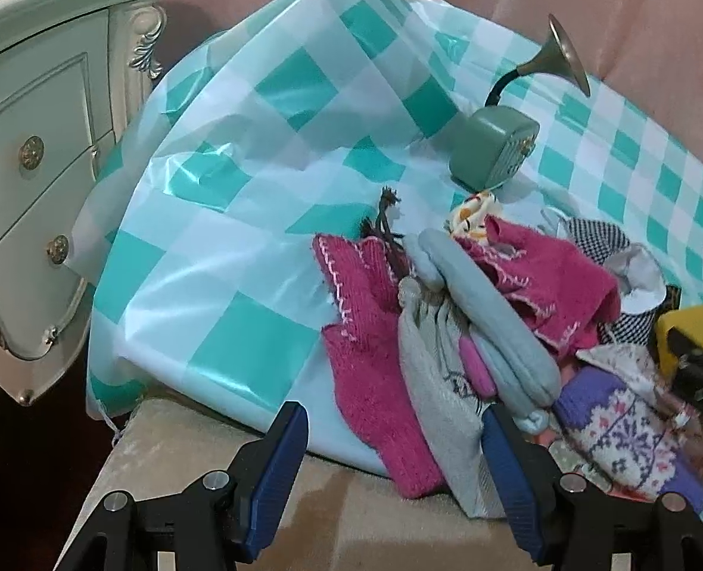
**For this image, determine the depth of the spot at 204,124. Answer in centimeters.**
25.4 centimeters

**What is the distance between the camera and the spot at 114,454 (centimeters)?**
15.1 centimeters

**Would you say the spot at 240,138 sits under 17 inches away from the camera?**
Yes

